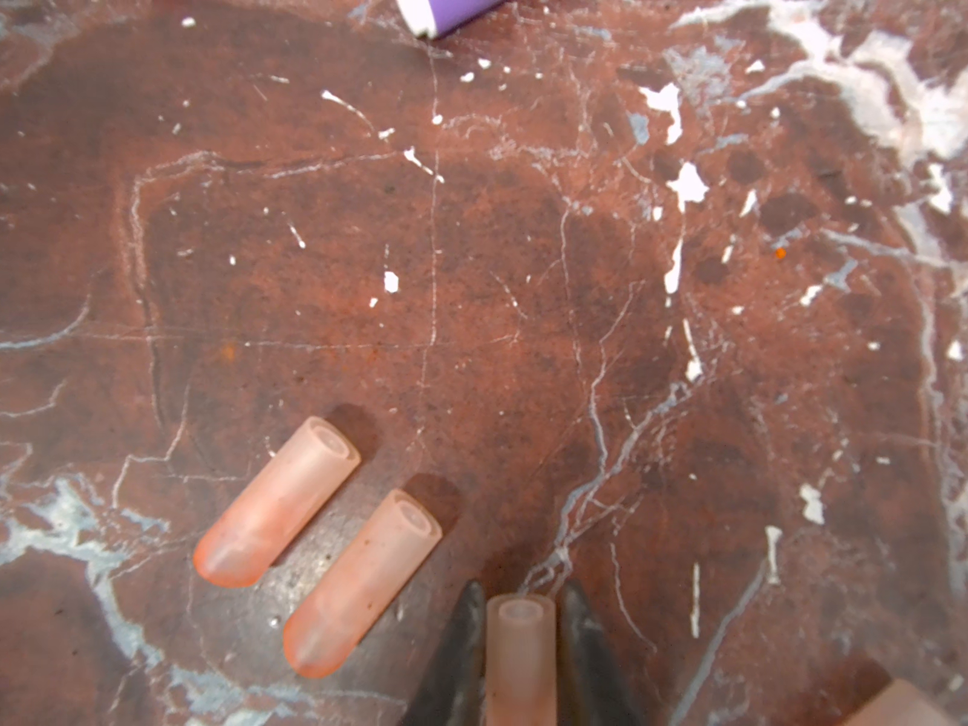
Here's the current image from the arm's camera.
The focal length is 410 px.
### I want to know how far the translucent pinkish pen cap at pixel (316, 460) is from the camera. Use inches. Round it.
4in.

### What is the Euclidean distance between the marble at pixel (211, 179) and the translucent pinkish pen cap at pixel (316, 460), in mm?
82mm.

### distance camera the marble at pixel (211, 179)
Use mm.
114mm.

